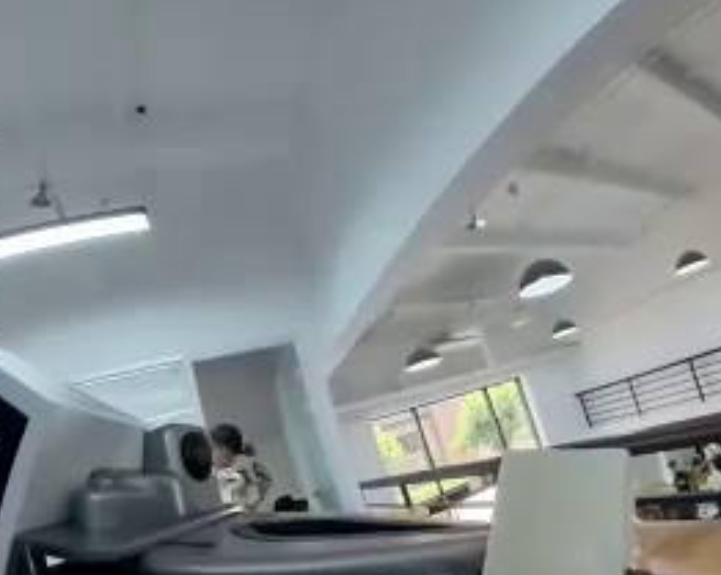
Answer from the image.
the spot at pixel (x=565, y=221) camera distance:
4.9 meters
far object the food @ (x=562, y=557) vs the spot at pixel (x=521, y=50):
The spot at pixel (x=521, y=50)
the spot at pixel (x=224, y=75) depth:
2.7 meters
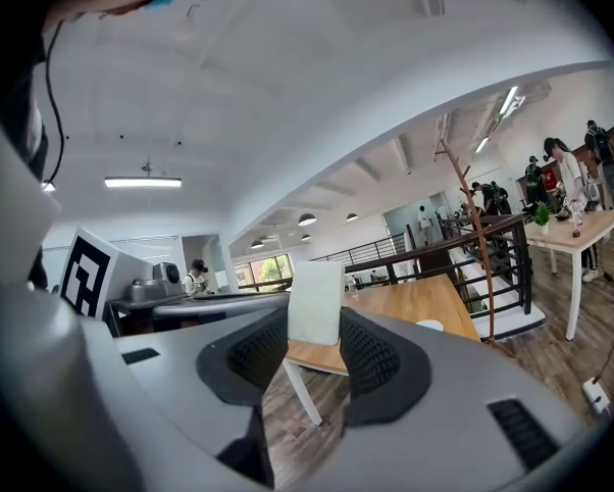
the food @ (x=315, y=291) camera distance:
0.1 meters
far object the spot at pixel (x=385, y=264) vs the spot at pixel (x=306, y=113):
The spot at pixel (x=306, y=113)
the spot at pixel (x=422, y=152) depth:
3.8 meters
